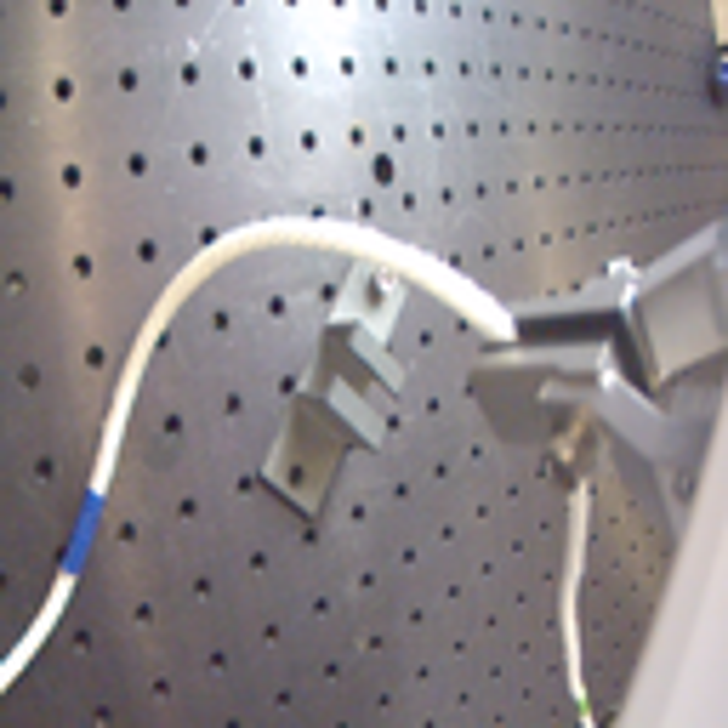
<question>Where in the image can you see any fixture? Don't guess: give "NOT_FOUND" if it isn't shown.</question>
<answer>column 332, row 406</answer>
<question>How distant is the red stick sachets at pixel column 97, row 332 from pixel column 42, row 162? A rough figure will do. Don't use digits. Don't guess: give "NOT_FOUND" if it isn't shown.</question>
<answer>NOT_FOUND</answer>
